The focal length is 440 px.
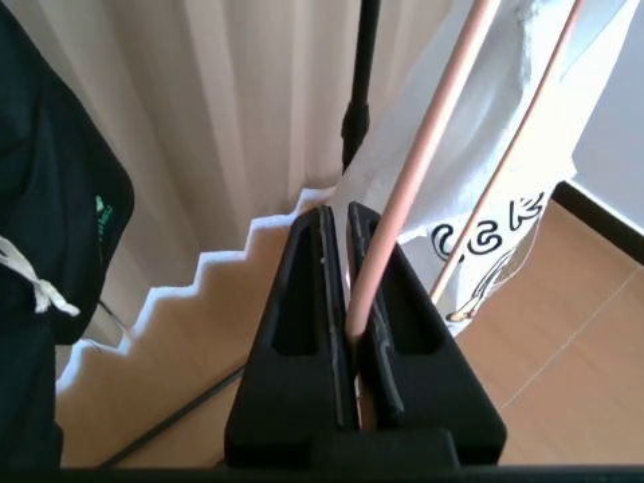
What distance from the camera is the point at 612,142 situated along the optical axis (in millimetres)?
1162

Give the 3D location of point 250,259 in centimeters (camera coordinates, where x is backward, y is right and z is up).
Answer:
(-129.4, -21.5, -5.1)

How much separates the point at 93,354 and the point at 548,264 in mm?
1279

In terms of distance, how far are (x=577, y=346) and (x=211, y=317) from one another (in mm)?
957

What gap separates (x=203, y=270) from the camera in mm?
1274

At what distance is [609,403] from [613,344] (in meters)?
0.160

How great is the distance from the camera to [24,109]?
0.375 meters

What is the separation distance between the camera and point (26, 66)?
15.19 inches

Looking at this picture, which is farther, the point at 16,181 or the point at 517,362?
the point at 517,362

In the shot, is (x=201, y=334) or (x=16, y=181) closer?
(x=16, y=181)

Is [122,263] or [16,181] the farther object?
[122,263]

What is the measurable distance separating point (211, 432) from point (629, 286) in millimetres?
1172

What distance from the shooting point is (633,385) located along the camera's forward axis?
1065 mm

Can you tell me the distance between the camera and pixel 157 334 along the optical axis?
116.6 centimetres

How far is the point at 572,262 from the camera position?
49.97 inches

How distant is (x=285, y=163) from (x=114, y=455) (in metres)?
0.811

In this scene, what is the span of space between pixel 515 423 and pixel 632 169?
71.6 centimetres

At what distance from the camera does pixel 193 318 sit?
1.195 meters

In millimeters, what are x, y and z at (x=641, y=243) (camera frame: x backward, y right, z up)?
(-1226, 876, -5)

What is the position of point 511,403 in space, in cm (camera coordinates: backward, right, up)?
(-104.8, 44.7, -38.2)

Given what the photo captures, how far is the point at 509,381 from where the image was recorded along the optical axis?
1077mm
